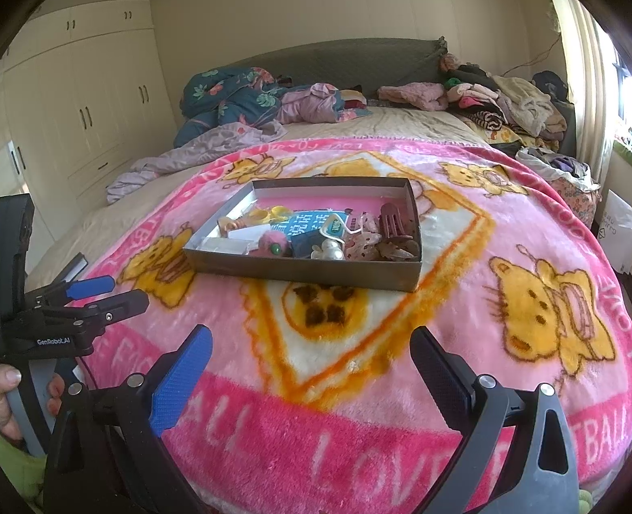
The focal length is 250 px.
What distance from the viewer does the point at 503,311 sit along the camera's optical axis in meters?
0.21

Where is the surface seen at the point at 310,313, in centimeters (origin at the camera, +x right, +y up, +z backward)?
(-0.6, -5.9, -25.5)

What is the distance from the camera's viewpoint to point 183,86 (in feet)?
6.64

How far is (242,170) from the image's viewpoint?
65.5cm

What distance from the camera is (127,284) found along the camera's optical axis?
32.3cm

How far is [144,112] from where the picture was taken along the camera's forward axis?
184.5cm

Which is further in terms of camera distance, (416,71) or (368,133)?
(416,71)

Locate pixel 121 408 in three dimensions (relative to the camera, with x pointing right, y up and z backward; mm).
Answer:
(-61, -47, -48)

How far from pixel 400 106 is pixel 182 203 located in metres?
1.59

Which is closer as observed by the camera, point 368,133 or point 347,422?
point 347,422

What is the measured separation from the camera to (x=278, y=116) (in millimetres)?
1251

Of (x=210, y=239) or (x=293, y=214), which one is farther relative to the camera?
(x=293, y=214)

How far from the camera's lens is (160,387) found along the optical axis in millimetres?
62

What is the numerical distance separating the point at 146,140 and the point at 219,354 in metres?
2.81

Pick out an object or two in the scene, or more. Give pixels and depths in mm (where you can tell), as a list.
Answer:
- yellow clear packet (273, 215)
- pink fluffy pompom (269, 243): 304 mm
- blue printed card (309, 227)

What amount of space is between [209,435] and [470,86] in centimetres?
189.0

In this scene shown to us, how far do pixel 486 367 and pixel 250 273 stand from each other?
278 mm

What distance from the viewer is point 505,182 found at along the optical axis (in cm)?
43.0
